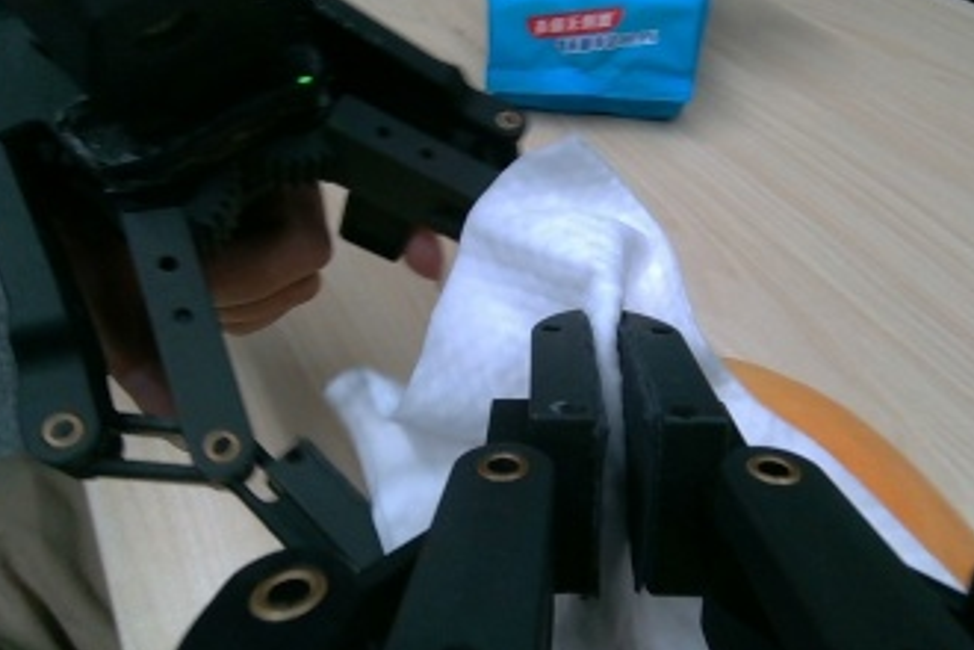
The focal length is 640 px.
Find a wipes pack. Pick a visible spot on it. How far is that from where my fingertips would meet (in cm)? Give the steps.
Where the fingertips would meet: at (587, 353), depth ~ 11.2 cm
Wipes pack: at (594, 22), depth ~ 32.0 cm
Forward = object depth - fingertip depth = 32.0 - 11.2 = 20.8 cm
Right of the fingertips ~ 2.0 cm
Down from the fingertips ~ -15.3 cm
Total distance = sqrt(forward**2 + right**2 + down**2) = sqrt(20.8**2 + 2.0**2 + (-15.3)**2) = 25.9 cm
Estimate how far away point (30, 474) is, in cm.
30.6
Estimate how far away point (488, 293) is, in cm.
12.6
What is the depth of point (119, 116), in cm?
11.7
